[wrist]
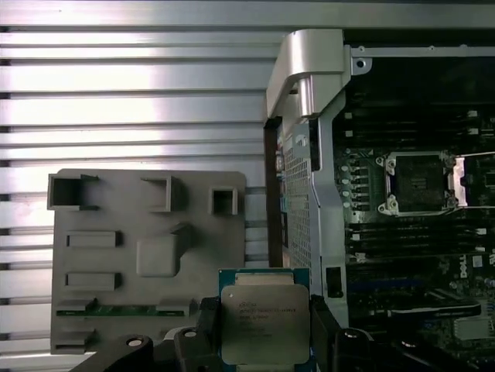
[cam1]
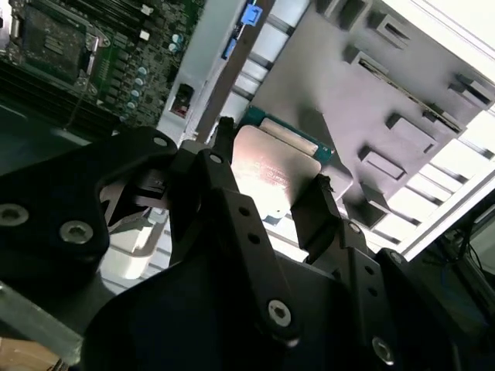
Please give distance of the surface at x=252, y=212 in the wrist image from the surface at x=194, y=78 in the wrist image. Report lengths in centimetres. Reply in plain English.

That's roughly 17.7 centimetres.

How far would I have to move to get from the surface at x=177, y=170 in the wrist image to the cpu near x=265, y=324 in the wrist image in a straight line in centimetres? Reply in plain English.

approx 24.9 centimetres

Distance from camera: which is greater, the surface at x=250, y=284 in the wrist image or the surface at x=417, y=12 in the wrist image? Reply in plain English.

The surface at x=417, y=12 in the wrist image is further.

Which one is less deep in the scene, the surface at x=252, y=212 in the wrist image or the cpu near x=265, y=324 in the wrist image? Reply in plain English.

The cpu near x=265, y=324 in the wrist image.

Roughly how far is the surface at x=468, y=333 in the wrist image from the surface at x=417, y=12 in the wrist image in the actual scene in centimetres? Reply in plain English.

Straight line: 39.5 centimetres.

